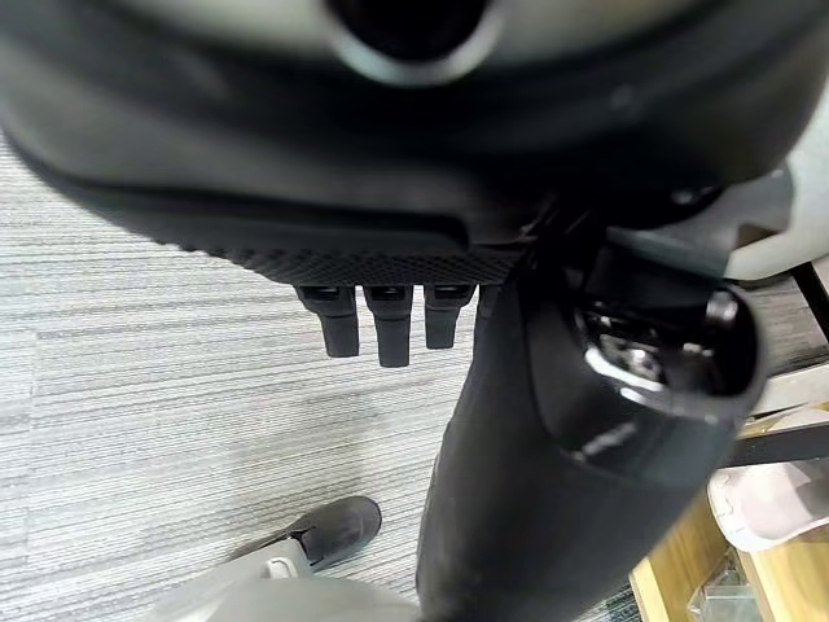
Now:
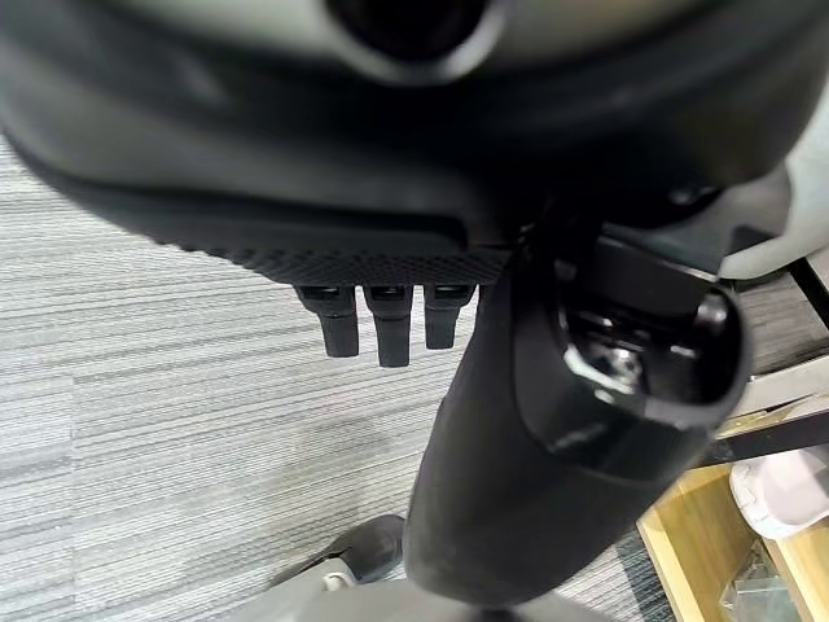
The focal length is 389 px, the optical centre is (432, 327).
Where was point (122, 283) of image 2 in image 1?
[94, 236]
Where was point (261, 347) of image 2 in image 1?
[236, 315]
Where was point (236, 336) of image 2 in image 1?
[211, 301]
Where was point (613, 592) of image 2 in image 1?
hidden
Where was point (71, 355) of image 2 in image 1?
[36, 309]
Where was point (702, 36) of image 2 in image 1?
on the gripper
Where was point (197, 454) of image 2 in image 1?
[162, 420]
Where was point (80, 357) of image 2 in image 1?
[45, 311]
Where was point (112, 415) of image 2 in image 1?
[75, 374]
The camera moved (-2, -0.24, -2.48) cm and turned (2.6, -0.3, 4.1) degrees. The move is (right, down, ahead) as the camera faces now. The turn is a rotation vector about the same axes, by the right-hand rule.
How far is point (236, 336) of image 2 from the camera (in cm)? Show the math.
Match in image 1: (211, 301)
Lens distortion: small
Without the rotation = (211, 301) rotated by (-2.6, 0.3, -4.1) degrees = (213, 334)
Parallax in x = 213 - 236 = -23 px
Pixels from centre = 213 - 432 = -219 px
Depth = (focal length * move right - pixels from centre * move ahead) / parallax = (389 * (-2) - (-219) * (-2.48)) / (-23) = (-778 - 543.12) / (-23) = -1321.12 / (-23) = 57.4 cm
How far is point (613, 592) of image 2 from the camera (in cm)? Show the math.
Match in image 1: hidden, so can't triangulate
Estimated depth: about 61.5 cm
